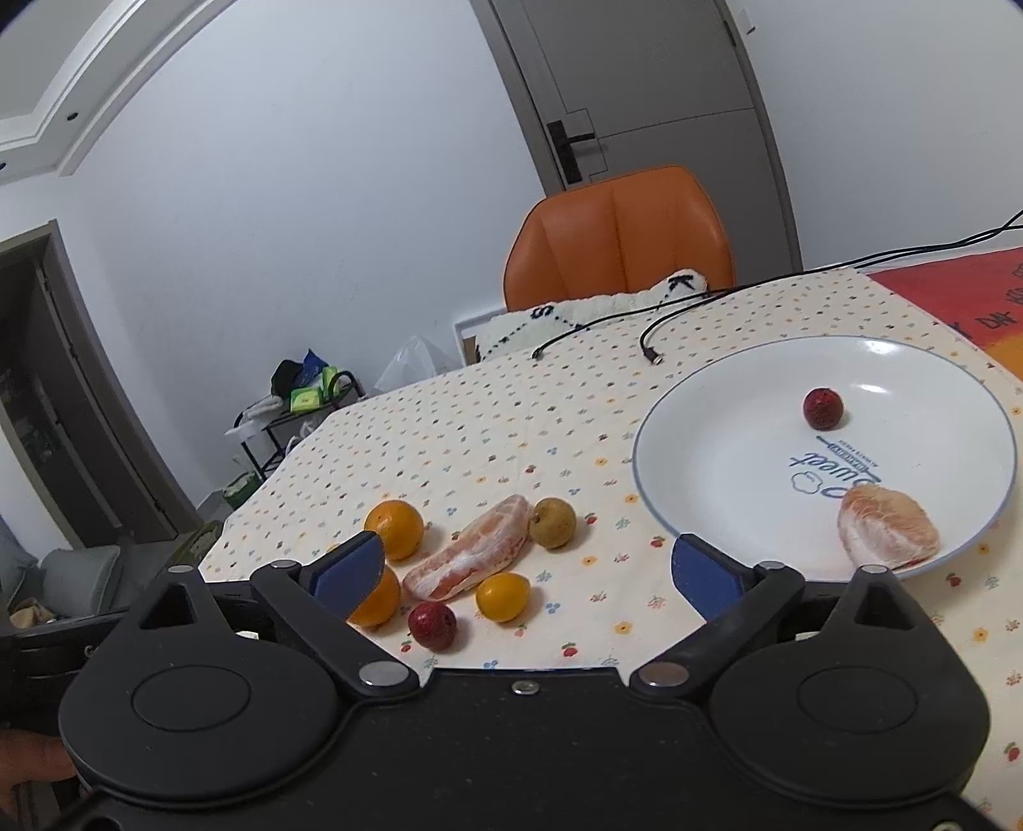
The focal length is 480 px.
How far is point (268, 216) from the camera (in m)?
1.649
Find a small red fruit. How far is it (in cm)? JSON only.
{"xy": [431, 621], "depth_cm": 21.1}
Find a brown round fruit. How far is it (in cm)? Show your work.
Pixel: (552, 523)
Opposite edges: (544, 547), (562, 500)
Apparent size = sqrt((562 - 544)**2 + (547 - 500)**2) = 50 px
Actual size ~ 2.7 cm
Depth = focal length * actual size / apparent size = 480 * 2.7 / 50 = 25.9 cm
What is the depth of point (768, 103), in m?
1.244
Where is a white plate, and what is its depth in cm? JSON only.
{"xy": [729, 465], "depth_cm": 25.2}
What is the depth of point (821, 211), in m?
1.214
